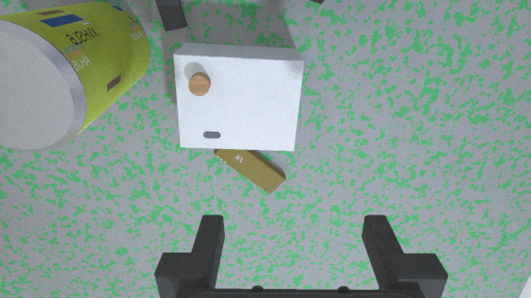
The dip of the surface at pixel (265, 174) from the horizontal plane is 0 degrees.
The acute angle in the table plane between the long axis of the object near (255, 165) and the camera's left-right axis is 42 degrees.
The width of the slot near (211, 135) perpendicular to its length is 6 millimeters.
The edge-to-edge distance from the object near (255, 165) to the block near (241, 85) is 7 millimeters.
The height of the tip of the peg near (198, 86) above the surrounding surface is 10 millimeters.
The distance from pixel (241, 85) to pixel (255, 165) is 96 millimeters.
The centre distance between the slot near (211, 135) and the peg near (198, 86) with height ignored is 42 millimeters.
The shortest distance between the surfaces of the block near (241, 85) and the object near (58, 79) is 27 millimeters.
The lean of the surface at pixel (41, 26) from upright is 0 degrees.
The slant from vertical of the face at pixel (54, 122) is 90 degrees.
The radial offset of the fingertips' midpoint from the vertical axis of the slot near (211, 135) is 55 millimeters.
